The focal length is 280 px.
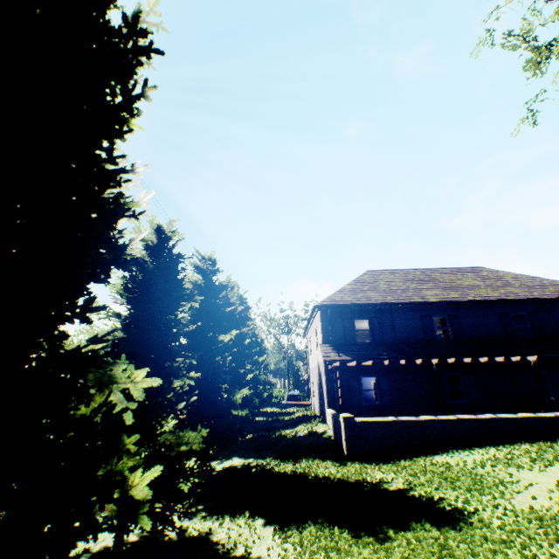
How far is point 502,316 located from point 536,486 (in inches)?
532

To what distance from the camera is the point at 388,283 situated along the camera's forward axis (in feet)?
69.8

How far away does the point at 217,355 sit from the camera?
42.9 ft

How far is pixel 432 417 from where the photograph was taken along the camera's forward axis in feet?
37.4

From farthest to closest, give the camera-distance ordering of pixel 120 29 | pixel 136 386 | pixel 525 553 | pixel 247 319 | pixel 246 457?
pixel 247 319, pixel 246 457, pixel 525 553, pixel 120 29, pixel 136 386

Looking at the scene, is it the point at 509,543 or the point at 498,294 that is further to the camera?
the point at 498,294

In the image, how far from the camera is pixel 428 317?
17.8m

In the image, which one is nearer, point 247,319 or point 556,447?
point 556,447

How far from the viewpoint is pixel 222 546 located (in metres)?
6.83

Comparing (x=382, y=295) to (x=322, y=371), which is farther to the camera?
(x=382, y=295)

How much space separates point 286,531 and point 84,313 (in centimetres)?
719

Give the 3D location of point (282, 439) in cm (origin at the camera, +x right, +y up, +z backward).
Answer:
(17, -882, -1538)

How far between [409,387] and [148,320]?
15167 mm

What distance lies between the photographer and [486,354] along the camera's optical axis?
1588 cm

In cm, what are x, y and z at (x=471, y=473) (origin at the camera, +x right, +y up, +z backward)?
(560, -568, -816)

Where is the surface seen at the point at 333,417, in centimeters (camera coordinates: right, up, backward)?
(266, -685, -1382)

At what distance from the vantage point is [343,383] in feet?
54.4

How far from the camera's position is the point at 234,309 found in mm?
19688

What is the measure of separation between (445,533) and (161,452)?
6797 millimetres

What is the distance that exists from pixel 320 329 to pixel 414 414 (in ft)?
23.2

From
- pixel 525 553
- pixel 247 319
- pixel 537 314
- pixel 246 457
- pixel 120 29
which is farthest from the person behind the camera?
pixel 247 319

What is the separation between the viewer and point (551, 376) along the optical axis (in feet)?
54.1

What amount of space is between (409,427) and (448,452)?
1452 mm
